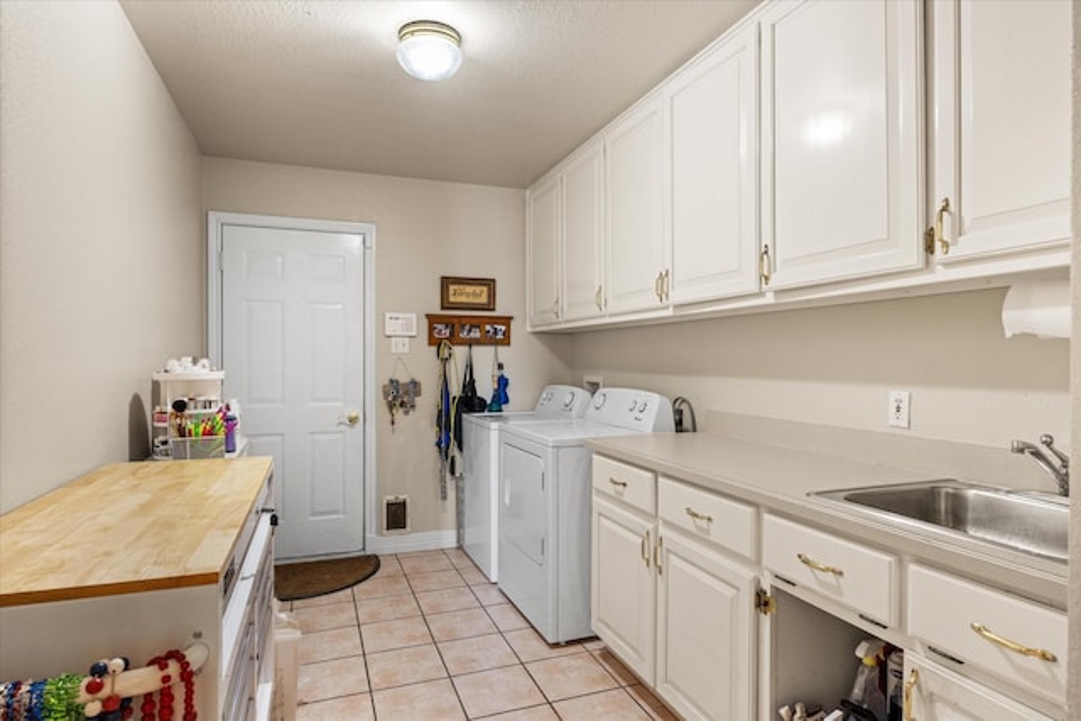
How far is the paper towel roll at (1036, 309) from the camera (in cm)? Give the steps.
Edges: (1001, 309), (1071, 309)
True size ≈ 15.0 cm
Size in the image = 1071 - 1001 = 70 px
Focal length ≈ 600 px
Depth = focal length × true size / size in the image = 600 × 15.0 / 70 = 128.6 cm
